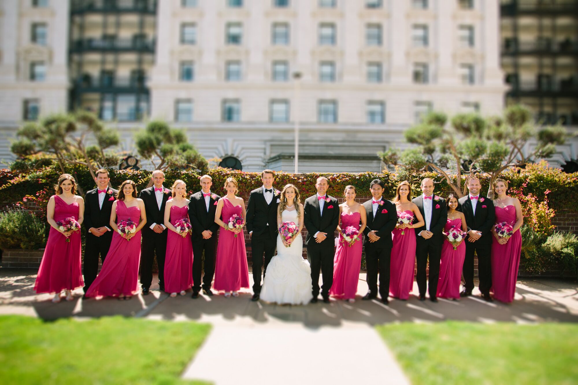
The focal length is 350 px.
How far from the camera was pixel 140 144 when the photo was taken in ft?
54.4

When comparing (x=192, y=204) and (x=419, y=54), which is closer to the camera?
(x=192, y=204)

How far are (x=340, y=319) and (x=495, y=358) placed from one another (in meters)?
2.24

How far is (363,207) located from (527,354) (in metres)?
3.54

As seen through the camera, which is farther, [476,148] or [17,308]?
[476,148]

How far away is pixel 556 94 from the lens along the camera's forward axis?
33438 millimetres

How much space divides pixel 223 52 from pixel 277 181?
22.9 m

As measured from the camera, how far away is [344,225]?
6969 millimetres

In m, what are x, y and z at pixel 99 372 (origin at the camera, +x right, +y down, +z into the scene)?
(-2.02, 1.92, 3.73)

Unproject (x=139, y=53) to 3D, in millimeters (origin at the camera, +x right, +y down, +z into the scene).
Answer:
(-14141, -13116, 33125)

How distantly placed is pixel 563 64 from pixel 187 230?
41.4 metres

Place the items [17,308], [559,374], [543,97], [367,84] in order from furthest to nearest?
[543,97] → [367,84] → [17,308] → [559,374]

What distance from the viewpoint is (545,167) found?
36.6ft

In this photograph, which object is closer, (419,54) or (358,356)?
(358,356)

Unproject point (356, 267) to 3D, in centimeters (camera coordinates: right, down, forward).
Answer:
(132, 146, 684)

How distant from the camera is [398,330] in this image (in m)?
4.96

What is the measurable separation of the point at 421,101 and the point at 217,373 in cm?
2898

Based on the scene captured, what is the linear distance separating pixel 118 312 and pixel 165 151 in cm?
1175

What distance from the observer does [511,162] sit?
19.4 metres

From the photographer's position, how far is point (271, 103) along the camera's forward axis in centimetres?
2875

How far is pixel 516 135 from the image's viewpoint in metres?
15.9

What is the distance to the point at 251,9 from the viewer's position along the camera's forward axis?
29.3 metres

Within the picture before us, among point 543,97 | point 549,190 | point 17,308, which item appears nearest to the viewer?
point 17,308
